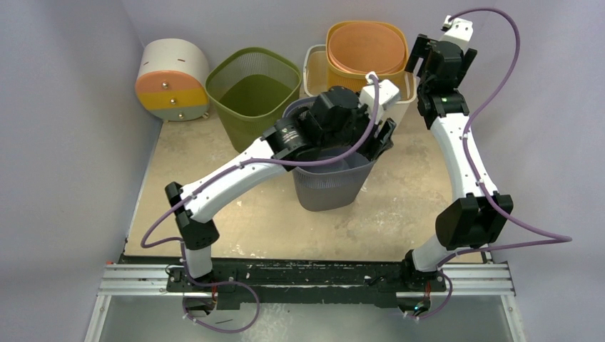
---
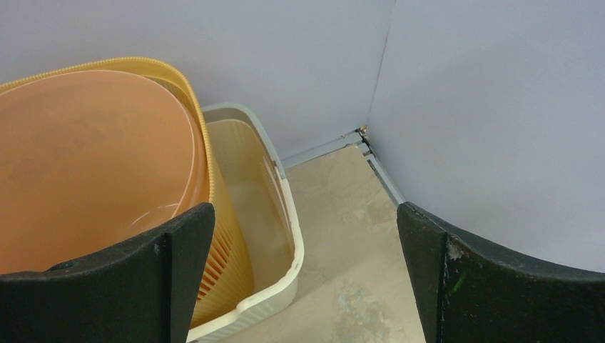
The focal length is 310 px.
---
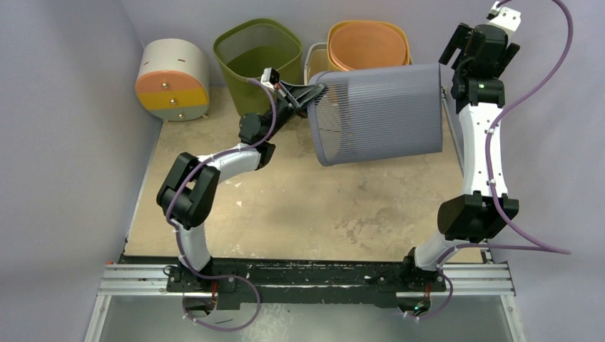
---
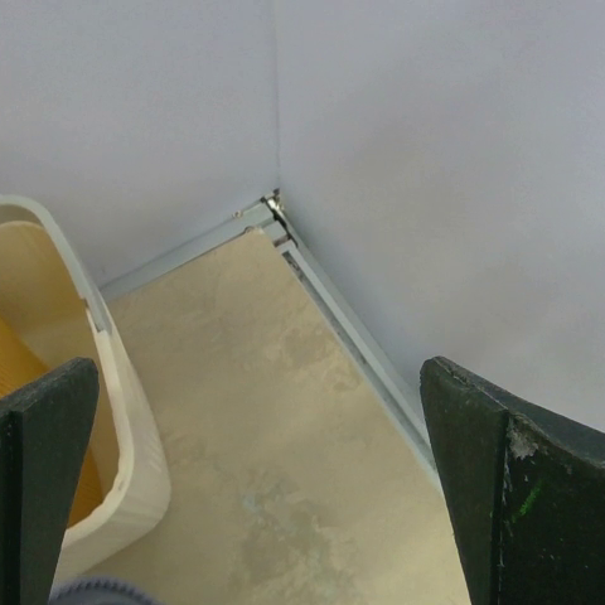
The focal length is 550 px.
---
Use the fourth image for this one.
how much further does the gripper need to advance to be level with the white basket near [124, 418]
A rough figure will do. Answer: 8 cm.
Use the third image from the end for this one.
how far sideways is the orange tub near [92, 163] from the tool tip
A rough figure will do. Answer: Left by 26 cm.
